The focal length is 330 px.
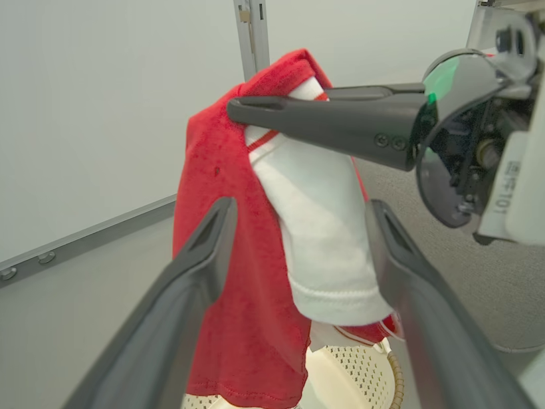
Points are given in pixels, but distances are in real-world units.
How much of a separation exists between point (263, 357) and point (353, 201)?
107mm

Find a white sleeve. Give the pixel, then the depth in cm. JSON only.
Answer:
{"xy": [318, 228], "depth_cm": 14.1}

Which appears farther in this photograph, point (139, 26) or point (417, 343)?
point (139, 26)

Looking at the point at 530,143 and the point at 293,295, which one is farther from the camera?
the point at 293,295

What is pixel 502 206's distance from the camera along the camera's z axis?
0.089 meters

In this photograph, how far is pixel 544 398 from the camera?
0.502 m

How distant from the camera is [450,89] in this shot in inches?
4.33

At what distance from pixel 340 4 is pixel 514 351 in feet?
2.921

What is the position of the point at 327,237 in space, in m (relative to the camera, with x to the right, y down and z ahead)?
(0.024, 0.014, 0.140)

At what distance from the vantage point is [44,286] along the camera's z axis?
2.551 feet

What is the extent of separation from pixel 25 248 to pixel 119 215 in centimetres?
20.5

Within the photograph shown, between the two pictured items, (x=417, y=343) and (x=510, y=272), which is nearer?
(x=417, y=343)

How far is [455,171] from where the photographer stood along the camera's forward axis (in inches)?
4.42

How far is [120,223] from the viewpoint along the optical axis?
934 mm

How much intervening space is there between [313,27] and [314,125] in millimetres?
865

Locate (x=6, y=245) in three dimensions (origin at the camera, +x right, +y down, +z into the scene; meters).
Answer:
(-0.578, 0.088, 0.727)

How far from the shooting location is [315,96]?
0.433 feet

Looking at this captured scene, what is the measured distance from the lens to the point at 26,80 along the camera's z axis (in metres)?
0.600
